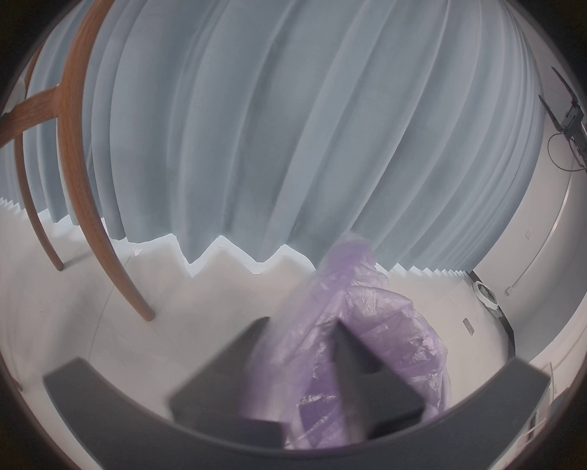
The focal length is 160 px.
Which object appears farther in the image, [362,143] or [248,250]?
[248,250]

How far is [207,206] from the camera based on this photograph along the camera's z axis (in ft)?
1.096

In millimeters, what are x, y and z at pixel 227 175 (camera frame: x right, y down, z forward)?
(-162, -149, 355)

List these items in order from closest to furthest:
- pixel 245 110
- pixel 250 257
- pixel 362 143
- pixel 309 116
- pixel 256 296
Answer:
pixel 309 116, pixel 245 110, pixel 362 143, pixel 256 296, pixel 250 257

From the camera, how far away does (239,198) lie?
0.386 metres

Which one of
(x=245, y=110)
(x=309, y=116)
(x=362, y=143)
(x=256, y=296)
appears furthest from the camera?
(x=256, y=296)

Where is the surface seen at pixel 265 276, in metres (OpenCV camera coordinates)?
(-0.084, 0.121, 0.456)

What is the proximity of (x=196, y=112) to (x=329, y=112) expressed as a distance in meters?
0.248

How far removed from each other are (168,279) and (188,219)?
177mm

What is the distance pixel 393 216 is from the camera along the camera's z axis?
45.0 cm

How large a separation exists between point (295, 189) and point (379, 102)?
0.959 feet

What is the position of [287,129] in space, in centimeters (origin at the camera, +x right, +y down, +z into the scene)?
(-1.3, -20.4, 26.8)

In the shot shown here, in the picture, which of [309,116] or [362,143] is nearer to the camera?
[309,116]

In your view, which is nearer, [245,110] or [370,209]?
[245,110]

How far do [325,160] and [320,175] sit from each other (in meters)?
0.042

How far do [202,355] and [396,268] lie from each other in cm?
92.5

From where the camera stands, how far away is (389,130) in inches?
11.01

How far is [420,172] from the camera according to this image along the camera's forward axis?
36.2cm

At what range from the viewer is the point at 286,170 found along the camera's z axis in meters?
0.301

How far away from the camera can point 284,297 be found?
42.4cm

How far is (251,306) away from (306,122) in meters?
0.419

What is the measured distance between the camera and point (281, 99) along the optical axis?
24.6cm

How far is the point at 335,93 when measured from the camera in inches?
9.37
